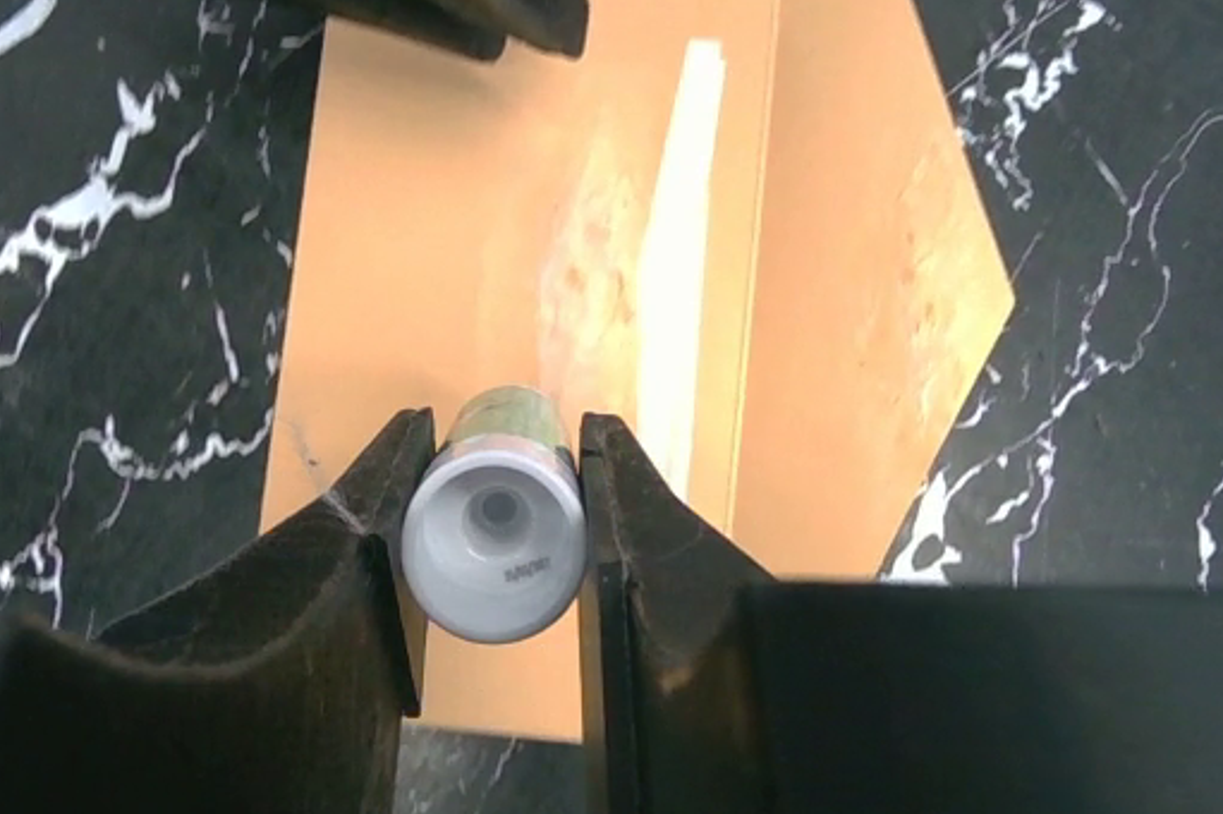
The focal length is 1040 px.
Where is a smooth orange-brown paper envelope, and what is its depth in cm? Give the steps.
Position in the image: (499, 183)
Opposite edges: (310, 171), (989, 233)
Size in pixels = sqrt((989 - 310)^2 + (233 - 171)^2) = 682 px
Physical size ≈ 15.7 cm
Distance = focal length * physical size / size in pixels = 1040 * 15.7 / 682 = 23.9 cm
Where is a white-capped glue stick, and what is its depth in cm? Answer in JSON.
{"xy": [494, 544], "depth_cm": 11.3}
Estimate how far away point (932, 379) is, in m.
0.224
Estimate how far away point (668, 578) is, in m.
0.085
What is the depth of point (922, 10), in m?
0.261
